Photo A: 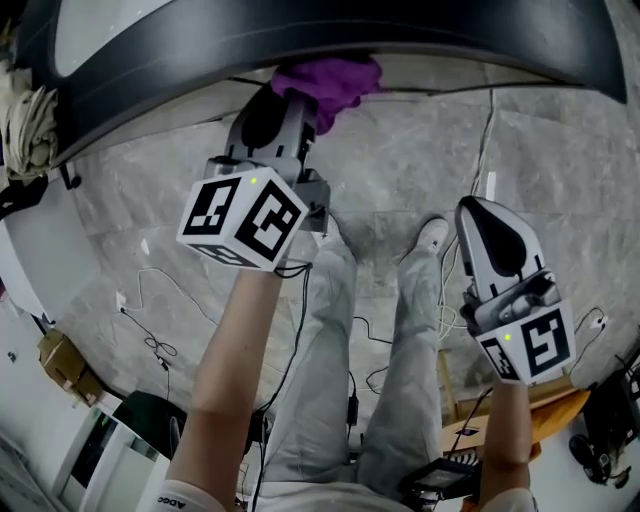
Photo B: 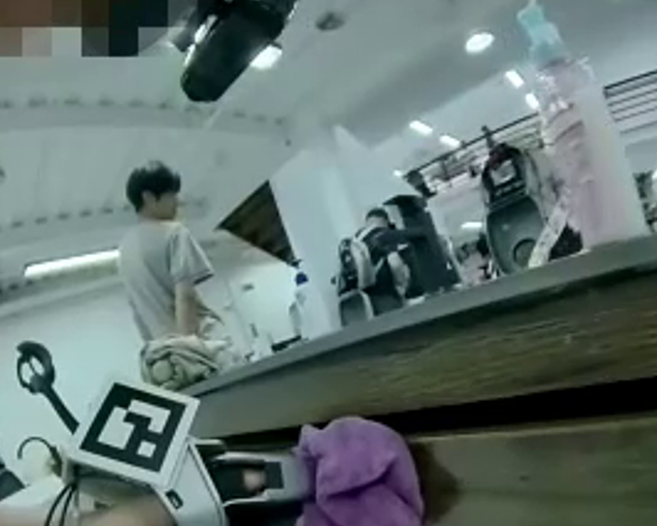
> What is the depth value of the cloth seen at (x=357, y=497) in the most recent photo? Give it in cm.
approx. 22.0 cm
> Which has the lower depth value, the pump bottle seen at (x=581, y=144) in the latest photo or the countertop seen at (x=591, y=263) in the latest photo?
the countertop
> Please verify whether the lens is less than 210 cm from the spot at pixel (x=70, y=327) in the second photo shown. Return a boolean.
false
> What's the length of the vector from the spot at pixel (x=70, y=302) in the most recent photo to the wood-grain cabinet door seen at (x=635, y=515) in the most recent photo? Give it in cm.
approx. 572.8 cm
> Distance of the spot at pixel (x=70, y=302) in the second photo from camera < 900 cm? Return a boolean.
true
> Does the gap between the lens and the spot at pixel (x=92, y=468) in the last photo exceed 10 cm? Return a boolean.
true
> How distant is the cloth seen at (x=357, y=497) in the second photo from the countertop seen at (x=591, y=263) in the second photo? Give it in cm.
approx. 20.5 cm
